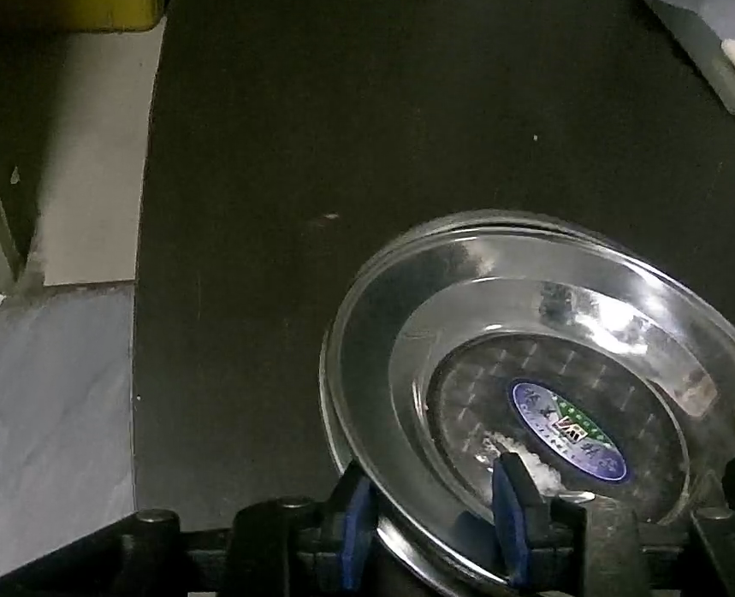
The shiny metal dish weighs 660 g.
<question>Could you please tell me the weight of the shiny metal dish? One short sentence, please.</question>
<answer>The shiny metal dish weighs 660 g.</answer>
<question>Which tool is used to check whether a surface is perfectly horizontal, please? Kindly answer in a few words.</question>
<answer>A spirit level</answer>
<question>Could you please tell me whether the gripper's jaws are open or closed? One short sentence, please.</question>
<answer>The gripper's jaws are open.</answer>
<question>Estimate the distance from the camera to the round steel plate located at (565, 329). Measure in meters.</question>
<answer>0.199</answer>
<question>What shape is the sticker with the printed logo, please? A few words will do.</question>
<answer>An oval</answer>
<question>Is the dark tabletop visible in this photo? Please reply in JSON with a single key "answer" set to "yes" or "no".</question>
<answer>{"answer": "yes"}</answer>
